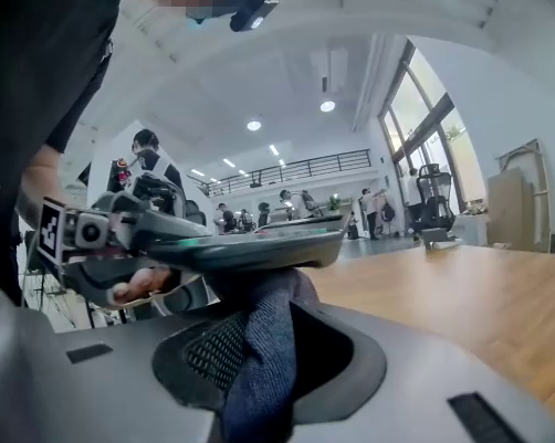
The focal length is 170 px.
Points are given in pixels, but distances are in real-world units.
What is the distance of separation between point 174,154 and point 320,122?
18.722ft

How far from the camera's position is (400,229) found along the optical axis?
3971 mm

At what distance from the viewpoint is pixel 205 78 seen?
321.5 centimetres

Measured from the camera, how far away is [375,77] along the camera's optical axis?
3037 mm

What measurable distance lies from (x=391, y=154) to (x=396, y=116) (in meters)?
1.09

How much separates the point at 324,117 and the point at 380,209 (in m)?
3.48

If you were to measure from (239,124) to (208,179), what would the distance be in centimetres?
260.9

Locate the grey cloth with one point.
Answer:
(254, 372)

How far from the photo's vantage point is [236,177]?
623.2 cm

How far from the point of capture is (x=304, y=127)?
17.673 ft

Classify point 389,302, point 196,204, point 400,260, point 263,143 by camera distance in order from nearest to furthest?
point 389,302 < point 400,260 < point 196,204 < point 263,143

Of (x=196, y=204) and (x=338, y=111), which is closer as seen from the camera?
(x=196, y=204)

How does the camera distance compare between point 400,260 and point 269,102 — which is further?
point 269,102

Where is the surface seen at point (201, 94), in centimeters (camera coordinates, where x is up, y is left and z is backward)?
(347.8, 206.0, -365.9)

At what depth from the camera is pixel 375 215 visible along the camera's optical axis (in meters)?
4.33

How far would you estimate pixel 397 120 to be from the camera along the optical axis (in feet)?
11.42

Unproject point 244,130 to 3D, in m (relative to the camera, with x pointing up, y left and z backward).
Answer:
(3.177, 1.135, -5.358)

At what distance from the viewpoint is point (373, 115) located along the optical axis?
14.452 ft
